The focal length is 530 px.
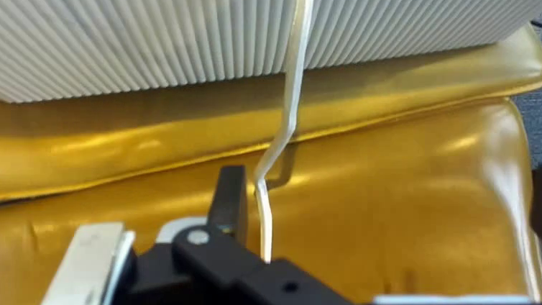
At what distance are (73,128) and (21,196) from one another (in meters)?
0.053

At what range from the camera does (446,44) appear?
36.0cm

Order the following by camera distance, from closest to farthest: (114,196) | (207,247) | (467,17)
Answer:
(207,247) → (467,17) → (114,196)

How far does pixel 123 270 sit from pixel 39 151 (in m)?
0.265

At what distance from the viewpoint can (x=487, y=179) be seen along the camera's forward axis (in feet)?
1.253

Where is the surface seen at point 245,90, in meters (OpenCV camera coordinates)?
(-0.018, -0.043, 0.369)

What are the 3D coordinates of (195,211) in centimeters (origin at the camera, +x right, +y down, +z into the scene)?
(-5.1, 4.0, 36.2)

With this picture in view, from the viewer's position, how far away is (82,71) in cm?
30.0

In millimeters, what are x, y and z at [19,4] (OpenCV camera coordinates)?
(-102, -61, 219)

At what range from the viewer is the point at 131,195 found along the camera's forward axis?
0.361 m

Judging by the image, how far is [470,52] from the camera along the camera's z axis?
38.4 centimetres

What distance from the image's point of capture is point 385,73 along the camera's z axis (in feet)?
1.243

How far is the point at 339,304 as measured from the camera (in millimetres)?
87

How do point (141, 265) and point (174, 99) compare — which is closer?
point (141, 265)

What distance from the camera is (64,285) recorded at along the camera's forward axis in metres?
0.101

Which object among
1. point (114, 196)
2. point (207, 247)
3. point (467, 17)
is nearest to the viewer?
point (207, 247)

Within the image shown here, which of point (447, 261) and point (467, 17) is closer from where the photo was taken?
point (467, 17)

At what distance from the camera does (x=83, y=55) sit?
278mm

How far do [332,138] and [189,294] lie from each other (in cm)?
27.6

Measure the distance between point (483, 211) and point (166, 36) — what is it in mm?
256

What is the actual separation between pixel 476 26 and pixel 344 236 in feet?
0.543

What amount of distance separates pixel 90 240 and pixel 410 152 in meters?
0.301
